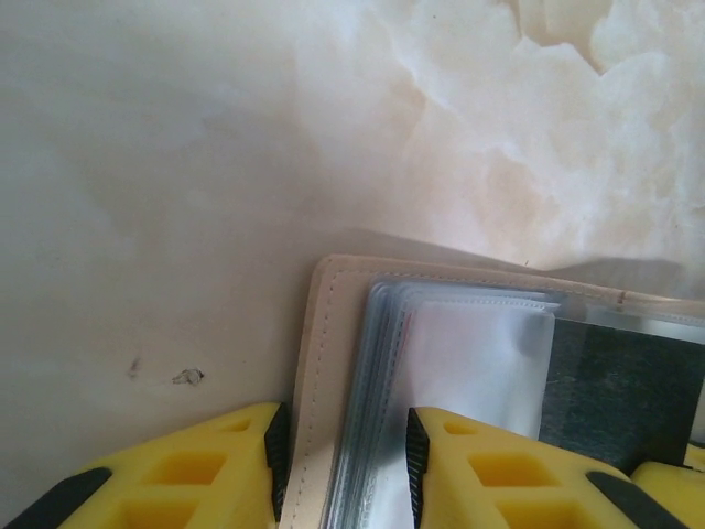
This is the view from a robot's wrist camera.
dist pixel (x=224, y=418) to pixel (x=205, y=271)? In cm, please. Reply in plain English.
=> The distance from pixel (x=224, y=418) to pixel (x=205, y=271) is 2.8 cm.
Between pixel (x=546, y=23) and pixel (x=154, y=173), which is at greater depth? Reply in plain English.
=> Of pixel (x=546, y=23) and pixel (x=154, y=173), the one farther from the camera is pixel (x=546, y=23).
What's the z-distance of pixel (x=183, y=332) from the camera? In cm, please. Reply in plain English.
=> From the viewpoint of this photo, pixel (x=183, y=332) is 8.0 cm away.
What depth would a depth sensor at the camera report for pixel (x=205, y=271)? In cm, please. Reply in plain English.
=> Looking through the camera, pixel (x=205, y=271) is about 8.0 cm away.
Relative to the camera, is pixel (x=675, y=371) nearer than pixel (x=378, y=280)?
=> Nope
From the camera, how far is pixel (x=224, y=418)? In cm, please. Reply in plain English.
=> The distance between the camera and pixel (x=224, y=418) comes out to 8.1 cm.
